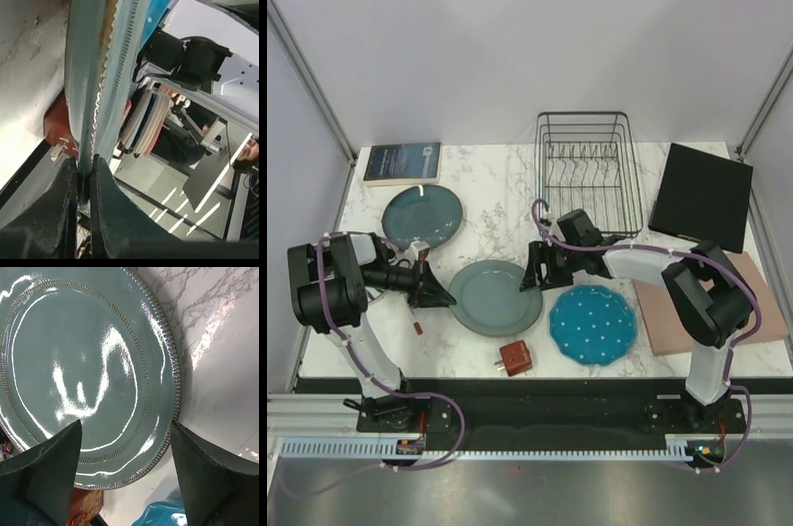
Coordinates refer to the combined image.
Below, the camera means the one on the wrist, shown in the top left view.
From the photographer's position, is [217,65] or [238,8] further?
[217,65]

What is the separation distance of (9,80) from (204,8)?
0.832 metres

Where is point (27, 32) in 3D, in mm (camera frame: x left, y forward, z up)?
(51, 177, 49)

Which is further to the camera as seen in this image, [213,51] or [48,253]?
[213,51]

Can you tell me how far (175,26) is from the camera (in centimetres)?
98.4

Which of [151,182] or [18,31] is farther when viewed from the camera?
[151,182]

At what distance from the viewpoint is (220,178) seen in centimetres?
127.9

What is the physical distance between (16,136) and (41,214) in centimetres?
17.7

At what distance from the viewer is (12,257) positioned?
0.032 meters

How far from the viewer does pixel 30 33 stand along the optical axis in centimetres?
18.1

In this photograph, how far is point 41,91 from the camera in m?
0.251

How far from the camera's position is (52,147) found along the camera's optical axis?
388mm

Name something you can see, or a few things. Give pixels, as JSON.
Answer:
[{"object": "plate", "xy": [106, 35]}]

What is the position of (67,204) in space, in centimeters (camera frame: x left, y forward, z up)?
(1.6, 9.3, -1.9)

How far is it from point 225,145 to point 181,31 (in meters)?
0.473

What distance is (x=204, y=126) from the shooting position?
52.75 inches

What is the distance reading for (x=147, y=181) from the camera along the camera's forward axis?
17.323ft

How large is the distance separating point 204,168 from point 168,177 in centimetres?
405.4
